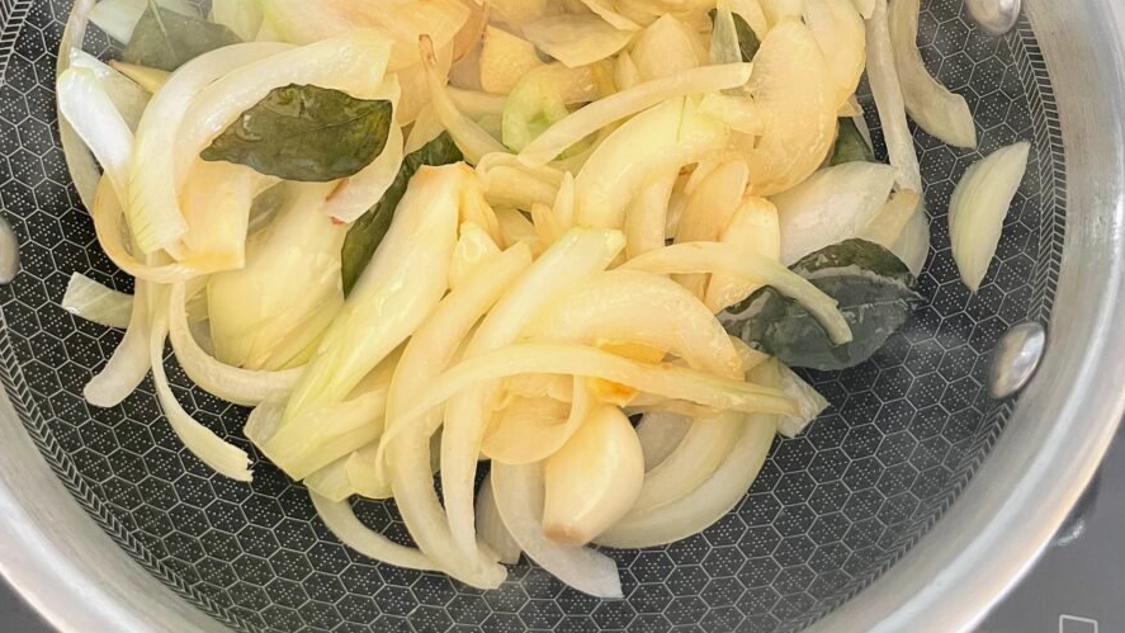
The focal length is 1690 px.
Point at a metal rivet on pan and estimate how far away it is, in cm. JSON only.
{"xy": [1015, 358], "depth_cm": 37.8}
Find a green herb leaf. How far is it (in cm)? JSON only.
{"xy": [852, 293], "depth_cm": 38.6}
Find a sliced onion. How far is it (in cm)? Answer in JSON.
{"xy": [599, 369], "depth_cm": 37.1}
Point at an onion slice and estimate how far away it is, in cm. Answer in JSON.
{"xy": [62, 61], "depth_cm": 40.2}
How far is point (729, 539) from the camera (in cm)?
38.7
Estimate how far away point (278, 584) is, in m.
0.38
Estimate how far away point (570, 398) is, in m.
0.38
